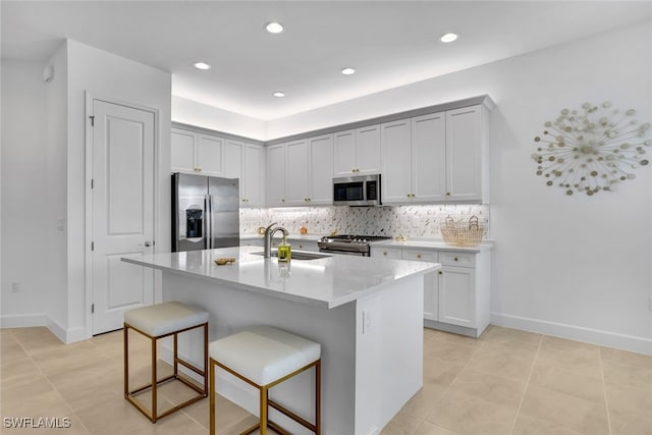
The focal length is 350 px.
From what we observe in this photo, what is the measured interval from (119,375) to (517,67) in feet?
15.3

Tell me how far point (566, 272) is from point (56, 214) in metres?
5.21

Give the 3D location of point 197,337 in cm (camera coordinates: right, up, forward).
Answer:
(-95, -89, 256)

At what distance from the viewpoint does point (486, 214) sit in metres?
3.89

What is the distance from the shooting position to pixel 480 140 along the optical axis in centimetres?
358

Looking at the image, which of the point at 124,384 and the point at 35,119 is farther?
the point at 35,119

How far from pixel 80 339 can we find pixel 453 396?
133 inches

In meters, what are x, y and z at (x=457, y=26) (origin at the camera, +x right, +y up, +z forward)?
(1.18, 1.70, 3.10)

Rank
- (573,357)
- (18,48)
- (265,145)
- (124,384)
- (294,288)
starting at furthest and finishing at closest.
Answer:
(265,145)
(18,48)
(573,357)
(124,384)
(294,288)

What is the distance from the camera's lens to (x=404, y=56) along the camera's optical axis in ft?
12.1

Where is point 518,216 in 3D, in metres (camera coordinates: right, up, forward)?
(2.04, 0.01, 3.69)

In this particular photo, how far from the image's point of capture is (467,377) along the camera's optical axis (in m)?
2.57

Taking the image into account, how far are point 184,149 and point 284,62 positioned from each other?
1790mm

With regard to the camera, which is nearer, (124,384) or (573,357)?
(124,384)

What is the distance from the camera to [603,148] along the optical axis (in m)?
3.22

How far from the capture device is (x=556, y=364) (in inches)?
110

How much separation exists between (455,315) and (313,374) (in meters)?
2.15

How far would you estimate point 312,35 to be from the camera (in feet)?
10.7

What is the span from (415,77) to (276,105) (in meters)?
2.15

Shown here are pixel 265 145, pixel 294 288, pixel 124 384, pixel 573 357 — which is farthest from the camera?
pixel 265 145

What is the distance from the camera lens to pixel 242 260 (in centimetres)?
251

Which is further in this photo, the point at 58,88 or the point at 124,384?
the point at 58,88

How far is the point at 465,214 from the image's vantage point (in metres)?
4.02
